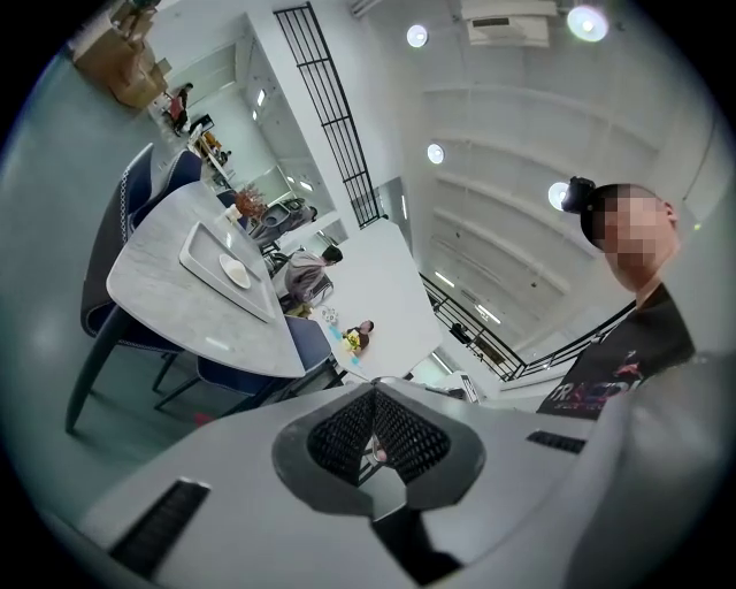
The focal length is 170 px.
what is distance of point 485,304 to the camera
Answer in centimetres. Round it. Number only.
594
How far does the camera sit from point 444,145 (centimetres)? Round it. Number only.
373
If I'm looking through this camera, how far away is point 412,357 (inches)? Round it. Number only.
114
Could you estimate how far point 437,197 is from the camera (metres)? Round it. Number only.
5.27
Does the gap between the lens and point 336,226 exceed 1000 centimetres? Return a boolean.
false
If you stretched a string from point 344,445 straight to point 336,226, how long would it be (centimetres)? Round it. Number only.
522
